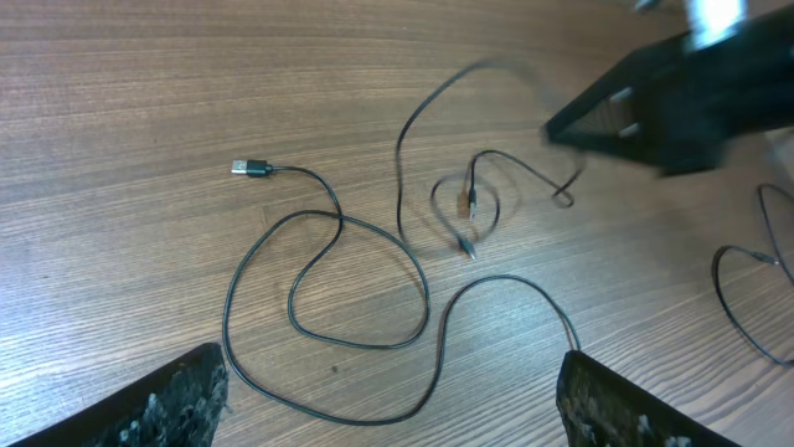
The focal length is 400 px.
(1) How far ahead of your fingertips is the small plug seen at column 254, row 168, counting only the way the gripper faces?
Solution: around 27.4 cm
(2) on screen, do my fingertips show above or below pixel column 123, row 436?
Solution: above
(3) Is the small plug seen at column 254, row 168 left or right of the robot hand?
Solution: left
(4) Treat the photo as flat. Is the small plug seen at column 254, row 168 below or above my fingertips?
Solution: above
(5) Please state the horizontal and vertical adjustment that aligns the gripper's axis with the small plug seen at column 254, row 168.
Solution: left: 12.8 cm; down: 4.1 cm
